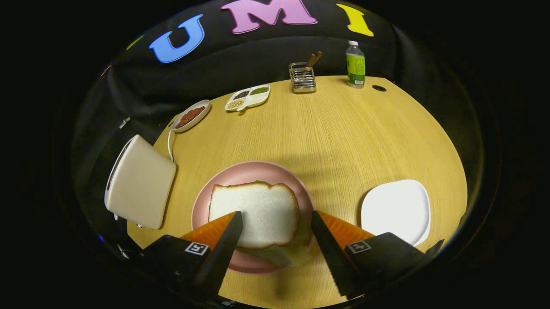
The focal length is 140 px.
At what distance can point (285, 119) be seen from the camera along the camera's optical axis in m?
0.33

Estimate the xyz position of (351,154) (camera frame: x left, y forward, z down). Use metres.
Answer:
(-0.129, 0.228, -0.011)

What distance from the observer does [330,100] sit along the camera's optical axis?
1.127 ft

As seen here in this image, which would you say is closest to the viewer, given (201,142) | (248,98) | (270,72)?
(201,142)

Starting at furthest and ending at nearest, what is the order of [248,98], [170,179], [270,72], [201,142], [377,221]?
[270,72] > [248,98] > [201,142] > [170,179] > [377,221]

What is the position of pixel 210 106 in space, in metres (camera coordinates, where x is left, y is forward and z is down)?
(0.284, 0.498, -0.255)

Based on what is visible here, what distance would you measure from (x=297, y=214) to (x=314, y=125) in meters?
0.22

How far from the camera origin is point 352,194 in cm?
18.7

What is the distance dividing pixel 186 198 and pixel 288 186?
0.23 meters

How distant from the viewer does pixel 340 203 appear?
18.5 cm

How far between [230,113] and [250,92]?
0.14 m

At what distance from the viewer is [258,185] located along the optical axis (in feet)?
0.64

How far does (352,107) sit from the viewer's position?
30.6 cm

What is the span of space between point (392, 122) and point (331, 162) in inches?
8.51

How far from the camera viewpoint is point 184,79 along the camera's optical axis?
471 mm

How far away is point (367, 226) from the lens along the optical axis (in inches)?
5.71

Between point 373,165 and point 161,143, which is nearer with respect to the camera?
point 373,165

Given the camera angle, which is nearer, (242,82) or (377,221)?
(377,221)

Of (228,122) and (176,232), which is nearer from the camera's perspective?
(176,232)

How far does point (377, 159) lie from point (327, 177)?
105mm

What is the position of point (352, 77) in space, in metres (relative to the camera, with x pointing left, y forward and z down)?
(-0.242, 0.336, -0.312)

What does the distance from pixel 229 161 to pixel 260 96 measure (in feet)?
0.92

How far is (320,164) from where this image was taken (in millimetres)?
232
